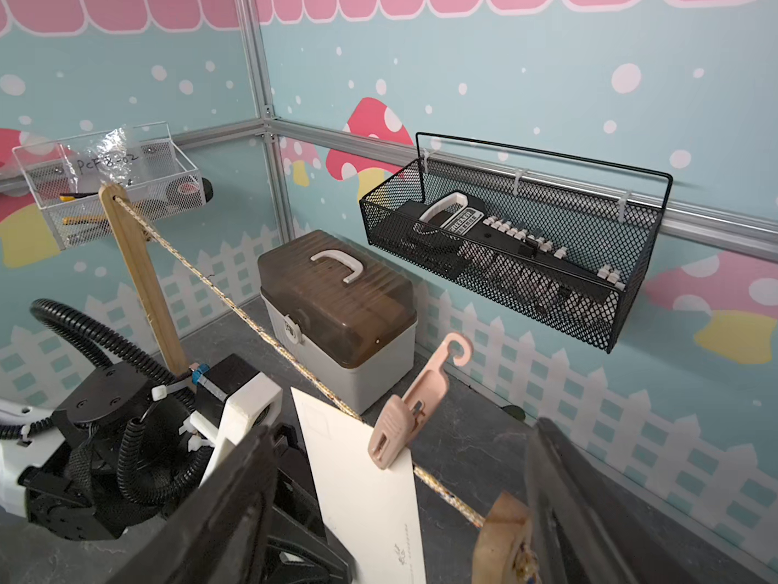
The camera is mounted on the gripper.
the pink clothespin lateral displacement relative to the gripper - 3 millimetres left.
fingertip approach offset of the pink clothespin - 54 millimetres.
